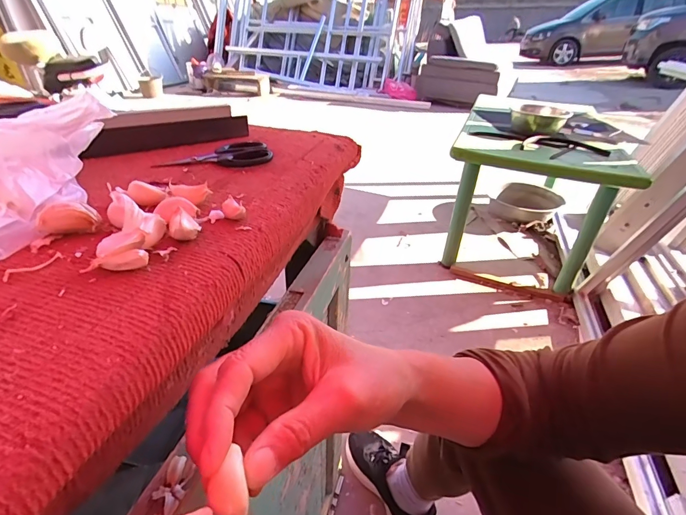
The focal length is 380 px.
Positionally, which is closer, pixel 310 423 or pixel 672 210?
pixel 310 423

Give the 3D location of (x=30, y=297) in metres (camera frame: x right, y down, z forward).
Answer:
(-0.161, 0.021, 0.197)

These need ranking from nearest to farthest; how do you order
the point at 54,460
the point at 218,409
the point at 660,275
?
the point at 54,460, the point at 218,409, the point at 660,275

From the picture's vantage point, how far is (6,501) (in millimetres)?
125

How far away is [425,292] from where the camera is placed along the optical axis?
149.5 centimetres

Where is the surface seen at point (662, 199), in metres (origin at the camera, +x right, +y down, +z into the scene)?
(1.163, -0.213, 1.393)

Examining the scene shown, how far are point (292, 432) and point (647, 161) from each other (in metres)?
2.01

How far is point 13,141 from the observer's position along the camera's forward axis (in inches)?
10.09

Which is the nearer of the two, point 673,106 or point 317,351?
point 317,351

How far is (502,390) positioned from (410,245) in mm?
1495

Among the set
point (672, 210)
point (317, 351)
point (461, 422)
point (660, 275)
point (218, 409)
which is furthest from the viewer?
point (660, 275)

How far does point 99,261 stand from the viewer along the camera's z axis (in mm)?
212

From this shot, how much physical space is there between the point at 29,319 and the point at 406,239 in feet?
5.56

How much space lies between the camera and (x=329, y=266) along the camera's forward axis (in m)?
0.45

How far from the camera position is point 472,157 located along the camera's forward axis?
4.298 ft

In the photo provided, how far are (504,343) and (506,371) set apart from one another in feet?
3.35

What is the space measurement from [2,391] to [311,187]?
0.855 feet

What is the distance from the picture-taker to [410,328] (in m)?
1.31

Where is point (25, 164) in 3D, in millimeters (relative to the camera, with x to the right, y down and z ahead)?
(-220, -65, 264)

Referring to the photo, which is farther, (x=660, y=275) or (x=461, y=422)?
(x=660, y=275)

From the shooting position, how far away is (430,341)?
1.25 metres

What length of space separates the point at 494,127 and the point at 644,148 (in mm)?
636

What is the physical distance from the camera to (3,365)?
159 millimetres
